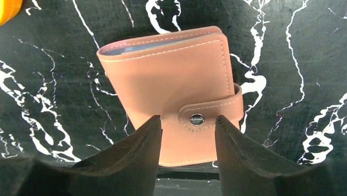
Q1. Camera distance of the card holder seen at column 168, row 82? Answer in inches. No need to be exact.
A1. The card holder seen at column 168, row 82 sits about 5 inches away.

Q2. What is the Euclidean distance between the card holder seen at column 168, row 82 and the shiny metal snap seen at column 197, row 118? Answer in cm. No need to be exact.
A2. Somewhere around 3 centimeters.

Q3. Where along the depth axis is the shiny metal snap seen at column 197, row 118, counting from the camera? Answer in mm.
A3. 152 millimeters.

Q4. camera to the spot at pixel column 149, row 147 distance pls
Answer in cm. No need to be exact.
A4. 11 centimeters, roughly.

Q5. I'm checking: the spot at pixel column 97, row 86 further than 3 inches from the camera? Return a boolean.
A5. True

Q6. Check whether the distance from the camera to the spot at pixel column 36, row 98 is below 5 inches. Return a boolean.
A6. False

